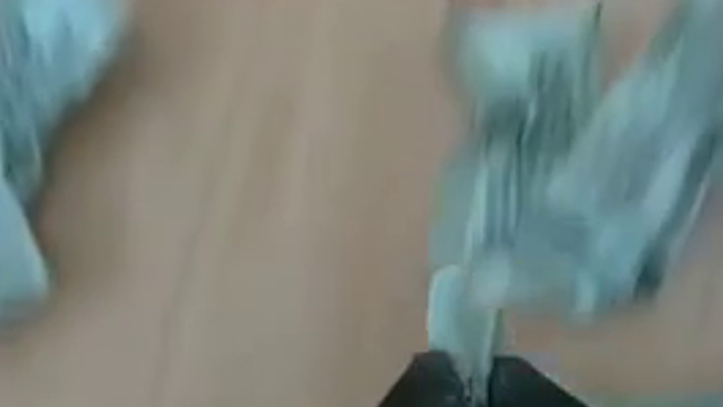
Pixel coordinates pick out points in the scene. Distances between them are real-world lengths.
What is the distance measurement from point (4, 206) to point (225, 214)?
4.2cm

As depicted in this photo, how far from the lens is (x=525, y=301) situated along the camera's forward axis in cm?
15.2

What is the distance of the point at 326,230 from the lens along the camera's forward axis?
0.547ft

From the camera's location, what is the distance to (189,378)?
0.550 feet

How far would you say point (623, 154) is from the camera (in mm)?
146

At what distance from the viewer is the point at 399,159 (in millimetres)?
166

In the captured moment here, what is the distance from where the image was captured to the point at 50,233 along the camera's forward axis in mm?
178

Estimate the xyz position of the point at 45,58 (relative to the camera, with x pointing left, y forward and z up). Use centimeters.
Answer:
(6.1, 17.4, 2.8)

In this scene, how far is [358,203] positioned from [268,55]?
35 millimetres

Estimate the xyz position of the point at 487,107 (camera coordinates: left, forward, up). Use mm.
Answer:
(-22, 158, 17)

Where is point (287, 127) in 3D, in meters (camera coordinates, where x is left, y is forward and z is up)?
(0.014, 0.172, 0.015)

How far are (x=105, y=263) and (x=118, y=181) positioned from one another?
1.6 cm

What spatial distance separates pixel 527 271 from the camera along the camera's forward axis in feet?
0.48

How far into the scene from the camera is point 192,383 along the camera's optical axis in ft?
0.55

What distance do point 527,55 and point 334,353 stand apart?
0.211 feet

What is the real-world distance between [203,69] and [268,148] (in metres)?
0.02

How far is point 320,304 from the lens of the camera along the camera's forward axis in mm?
165
